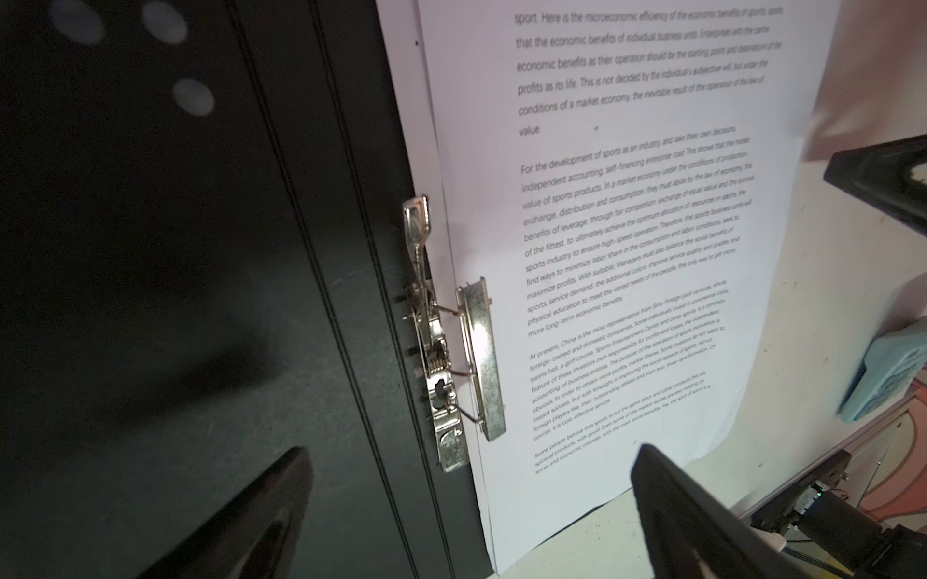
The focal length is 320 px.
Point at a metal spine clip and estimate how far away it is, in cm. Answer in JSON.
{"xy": [474, 302], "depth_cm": 12.0}
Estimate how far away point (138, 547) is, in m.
0.121
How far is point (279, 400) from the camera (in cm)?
12.4
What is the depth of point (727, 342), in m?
0.234
